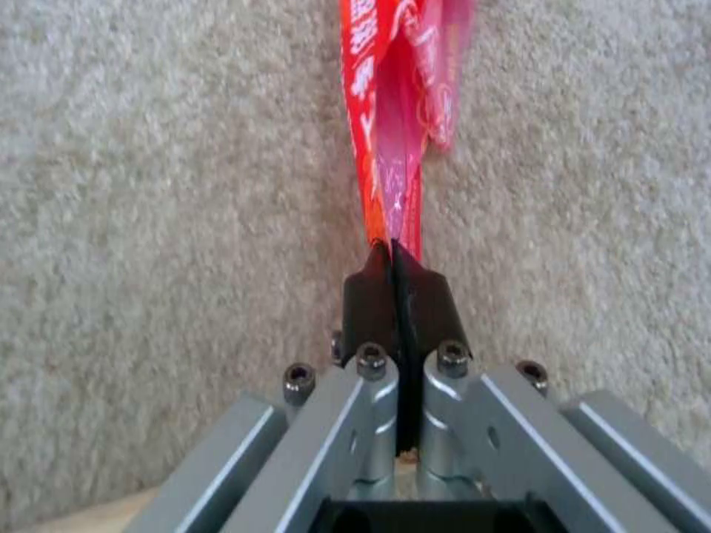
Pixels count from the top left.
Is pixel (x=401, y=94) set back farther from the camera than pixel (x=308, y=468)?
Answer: Yes
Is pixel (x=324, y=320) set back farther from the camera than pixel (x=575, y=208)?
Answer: No
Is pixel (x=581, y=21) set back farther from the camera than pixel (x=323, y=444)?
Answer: Yes
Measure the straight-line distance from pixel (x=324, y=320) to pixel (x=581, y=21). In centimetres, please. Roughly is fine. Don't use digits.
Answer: Eighteen centimetres
